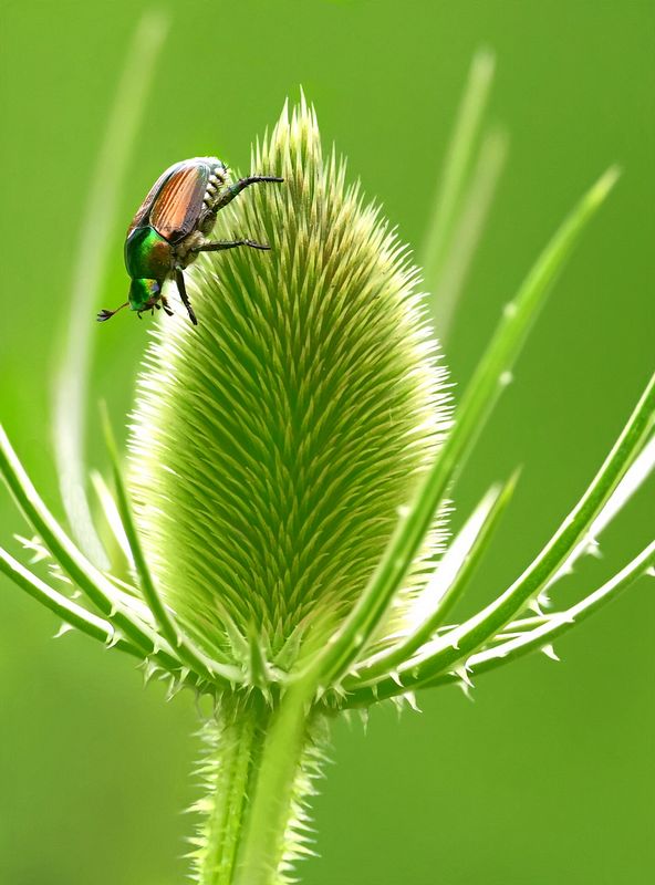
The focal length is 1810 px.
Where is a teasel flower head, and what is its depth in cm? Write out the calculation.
Position in the image: (288, 414)
Edges: (243, 670), (305, 104)
Apparent span = √((305 − 243)² + (670 − 104)²) = 569 px
Physical span ≈ 4.0 cm
Depth = focal length × physical span / apparent span = 1810 × 4.0 / 569 = 12.7 cm
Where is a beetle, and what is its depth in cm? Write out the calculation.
Position in the image: (178, 230)
Edges: (103, 321), (220, 162)
Apparent span = √((220 − 103)² + (321 − 162)²) = 197 px
Physical span ≈ 1.4 cm
Depth = focal length × physical span / apparent span = 1810 × 1.4 / 197 = 12.9 cm
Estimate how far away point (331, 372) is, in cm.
12.5
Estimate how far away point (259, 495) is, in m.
0.127
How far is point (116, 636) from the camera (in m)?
0.117
